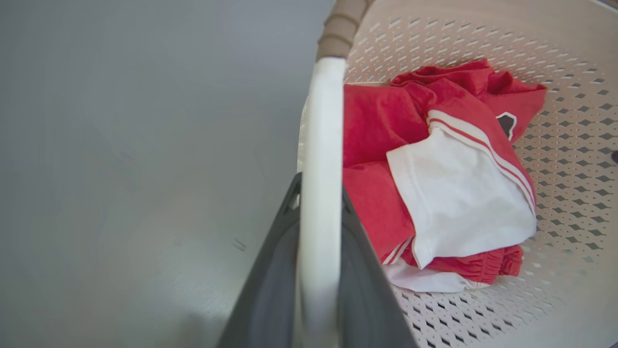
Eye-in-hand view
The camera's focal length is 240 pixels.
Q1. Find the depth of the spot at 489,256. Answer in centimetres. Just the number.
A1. 19.1

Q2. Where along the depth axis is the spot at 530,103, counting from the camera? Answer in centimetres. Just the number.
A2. 19.1

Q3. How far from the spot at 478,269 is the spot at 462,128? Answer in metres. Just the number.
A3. 0.121

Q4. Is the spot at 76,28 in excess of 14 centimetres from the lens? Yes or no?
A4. Yes.

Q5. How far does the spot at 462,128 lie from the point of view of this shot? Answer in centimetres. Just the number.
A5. 16.0

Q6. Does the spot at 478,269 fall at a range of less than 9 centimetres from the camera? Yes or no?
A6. No.

